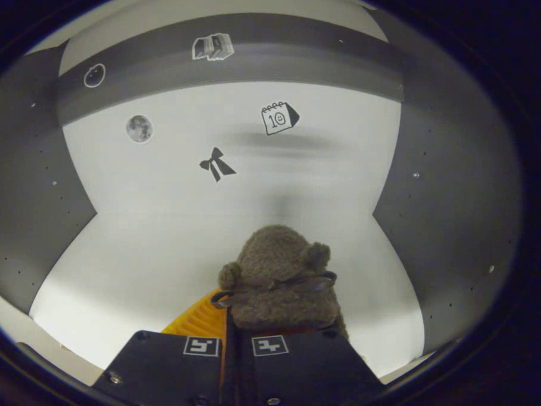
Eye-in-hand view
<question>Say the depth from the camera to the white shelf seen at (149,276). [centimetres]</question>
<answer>Approx. 17.4 cm.</answer>
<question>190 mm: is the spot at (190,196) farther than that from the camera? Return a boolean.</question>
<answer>True</answer>
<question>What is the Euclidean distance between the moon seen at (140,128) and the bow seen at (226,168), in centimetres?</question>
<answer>Approx. 13.0 cm.</answer>
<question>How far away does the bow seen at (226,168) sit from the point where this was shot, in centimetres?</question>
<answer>Approx. 23.4 cm.</answer>
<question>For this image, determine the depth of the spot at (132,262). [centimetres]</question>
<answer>Approx. 18.5 cm.</answer>
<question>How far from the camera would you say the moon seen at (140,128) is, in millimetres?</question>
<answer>Approx. 182 mm.</answer>
